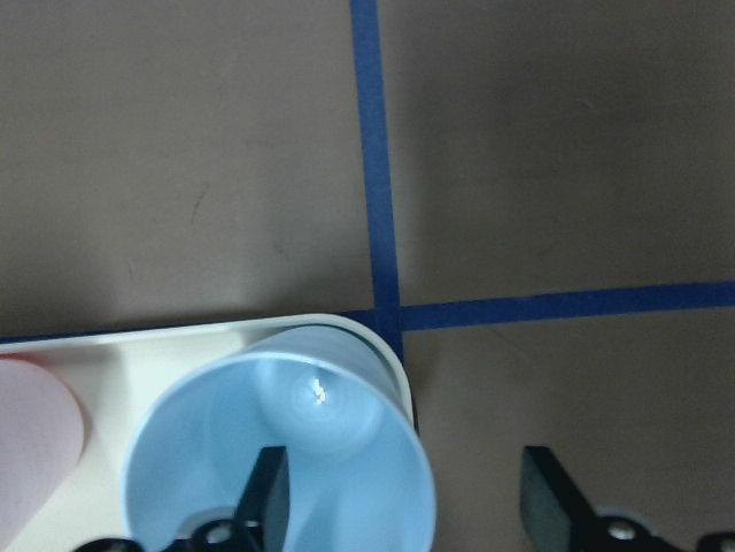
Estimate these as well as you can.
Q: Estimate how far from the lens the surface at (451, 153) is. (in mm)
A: 201 mm
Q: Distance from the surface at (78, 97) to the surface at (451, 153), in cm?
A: 14.3 cm
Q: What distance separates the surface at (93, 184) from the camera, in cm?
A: 20.6 cm
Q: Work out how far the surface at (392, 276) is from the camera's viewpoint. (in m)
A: 0.207 m
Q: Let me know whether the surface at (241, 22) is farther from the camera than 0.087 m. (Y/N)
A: Y
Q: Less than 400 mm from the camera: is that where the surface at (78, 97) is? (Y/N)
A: Y
